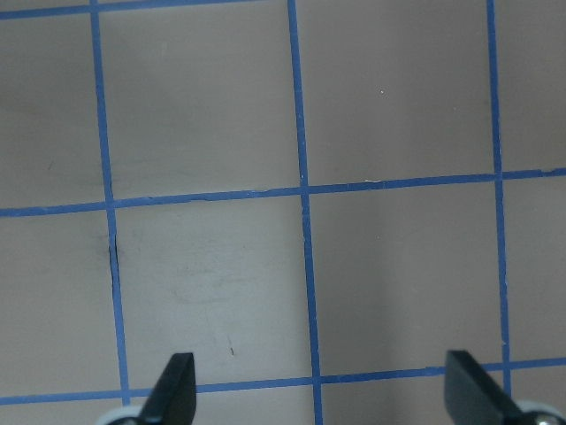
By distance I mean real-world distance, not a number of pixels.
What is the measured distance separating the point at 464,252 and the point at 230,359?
1.056ft

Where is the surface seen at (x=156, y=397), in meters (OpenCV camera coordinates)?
(-0.037, 0.052, 0.116)

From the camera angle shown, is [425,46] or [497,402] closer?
[497,402]

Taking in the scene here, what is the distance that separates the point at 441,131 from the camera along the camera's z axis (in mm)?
506

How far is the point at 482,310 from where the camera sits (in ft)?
1.68

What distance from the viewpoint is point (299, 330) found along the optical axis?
0.51 meters

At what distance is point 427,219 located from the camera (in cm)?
50.9

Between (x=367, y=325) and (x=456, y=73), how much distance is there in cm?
33.0

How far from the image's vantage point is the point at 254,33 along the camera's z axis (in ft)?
1.64

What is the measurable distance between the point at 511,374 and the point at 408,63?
411 mm

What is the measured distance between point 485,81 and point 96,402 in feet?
2.06

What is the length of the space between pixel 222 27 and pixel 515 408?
49.9 centimetres

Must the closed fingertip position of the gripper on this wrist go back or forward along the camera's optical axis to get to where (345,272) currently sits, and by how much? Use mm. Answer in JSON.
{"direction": "forward", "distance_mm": 350}

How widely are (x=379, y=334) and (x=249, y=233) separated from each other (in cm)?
20.6

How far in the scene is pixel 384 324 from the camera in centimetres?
51.2

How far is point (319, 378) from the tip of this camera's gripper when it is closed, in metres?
0.39

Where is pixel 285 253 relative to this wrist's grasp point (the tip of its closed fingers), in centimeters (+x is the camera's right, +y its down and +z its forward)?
(-1.4, -0.6, 34.9)

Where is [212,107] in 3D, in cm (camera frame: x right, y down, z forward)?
(-9.1, -12.8, 50.3)

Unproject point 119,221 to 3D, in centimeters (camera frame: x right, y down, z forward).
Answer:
(-20.7, 1.2, 50.7)

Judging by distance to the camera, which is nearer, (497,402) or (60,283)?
(497,402)

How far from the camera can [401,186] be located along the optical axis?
1.665 feet

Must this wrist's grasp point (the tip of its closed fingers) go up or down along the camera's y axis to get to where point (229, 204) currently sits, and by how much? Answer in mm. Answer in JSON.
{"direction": "up", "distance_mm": 68}

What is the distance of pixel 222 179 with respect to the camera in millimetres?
506

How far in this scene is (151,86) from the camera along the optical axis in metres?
0.50
